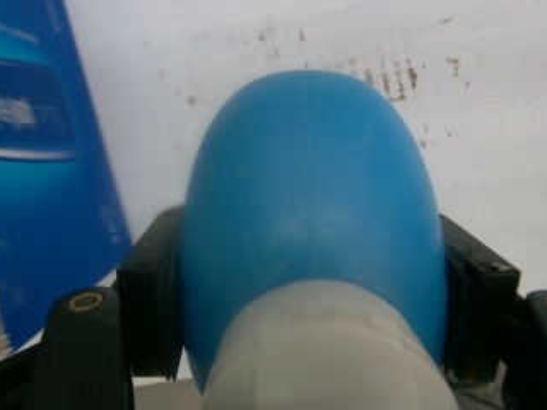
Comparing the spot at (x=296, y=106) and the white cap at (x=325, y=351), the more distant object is the spot at (x=296, y=106).
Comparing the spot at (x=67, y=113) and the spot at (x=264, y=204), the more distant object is the spot at (x=67, y=113).
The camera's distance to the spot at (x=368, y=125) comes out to 8.5 centimeters.
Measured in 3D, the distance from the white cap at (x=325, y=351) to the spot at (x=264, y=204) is 3.2 centimeters.
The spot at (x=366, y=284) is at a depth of 7.1 centimeters.
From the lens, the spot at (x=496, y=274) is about 7.5 centimeters away.
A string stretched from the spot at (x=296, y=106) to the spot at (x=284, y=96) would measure 0.5 centimeters.
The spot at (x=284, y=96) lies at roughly 8.7 centimeters from the camera.
